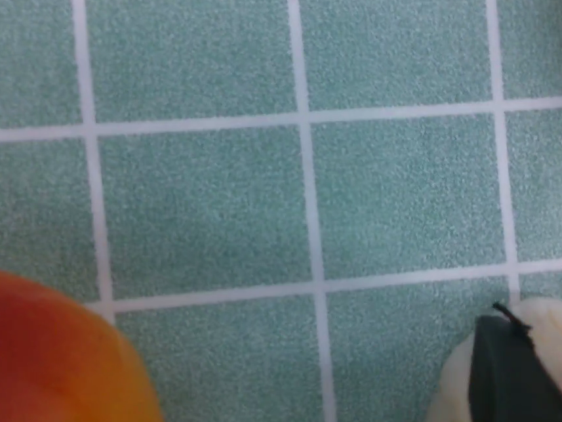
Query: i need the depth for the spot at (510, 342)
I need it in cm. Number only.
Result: 10.1
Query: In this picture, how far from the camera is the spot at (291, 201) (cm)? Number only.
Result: 13.8
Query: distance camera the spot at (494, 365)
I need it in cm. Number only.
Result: 9.4
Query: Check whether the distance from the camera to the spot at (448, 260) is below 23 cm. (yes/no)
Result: yes
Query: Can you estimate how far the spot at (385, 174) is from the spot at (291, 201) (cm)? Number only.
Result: 2.3
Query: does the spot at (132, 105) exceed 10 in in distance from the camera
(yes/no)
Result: no
